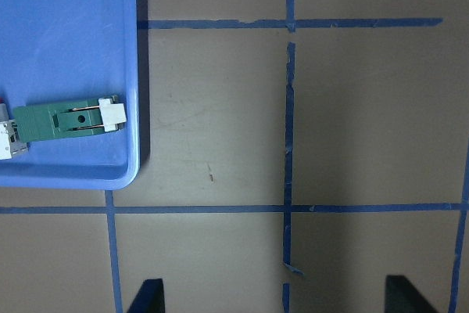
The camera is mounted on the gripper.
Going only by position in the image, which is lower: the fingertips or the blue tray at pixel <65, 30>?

the fingertips

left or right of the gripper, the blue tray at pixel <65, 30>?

left

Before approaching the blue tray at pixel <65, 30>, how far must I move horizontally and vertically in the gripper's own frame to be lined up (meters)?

0.232 left / 0.176 up

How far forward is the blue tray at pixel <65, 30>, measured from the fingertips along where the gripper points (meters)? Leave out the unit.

0.301

